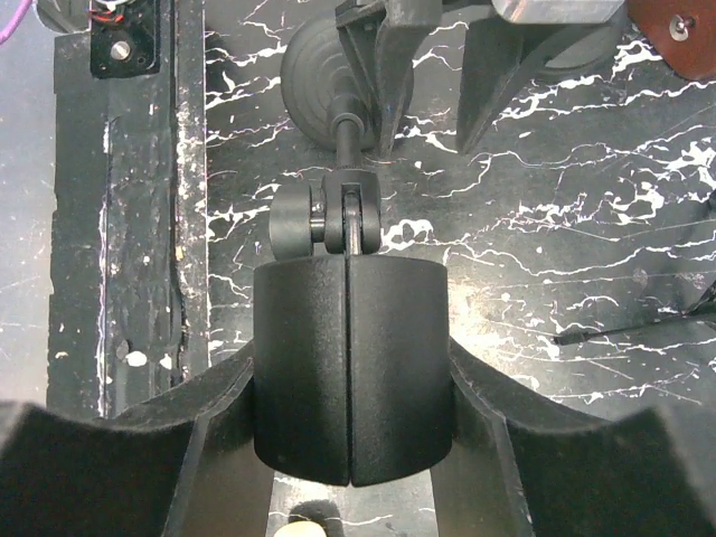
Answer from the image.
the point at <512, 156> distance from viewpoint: 38.0 cm
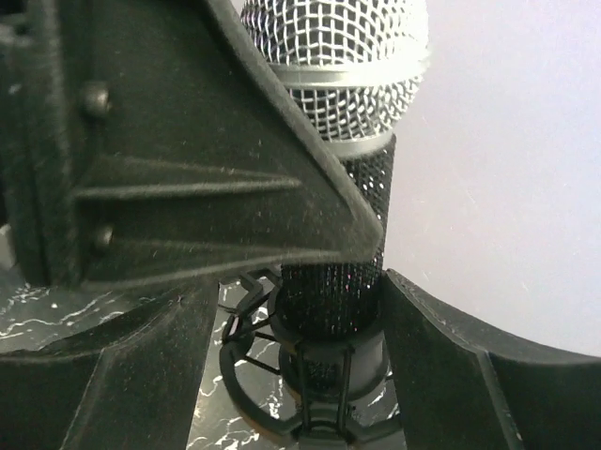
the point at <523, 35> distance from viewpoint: 33.7 cm
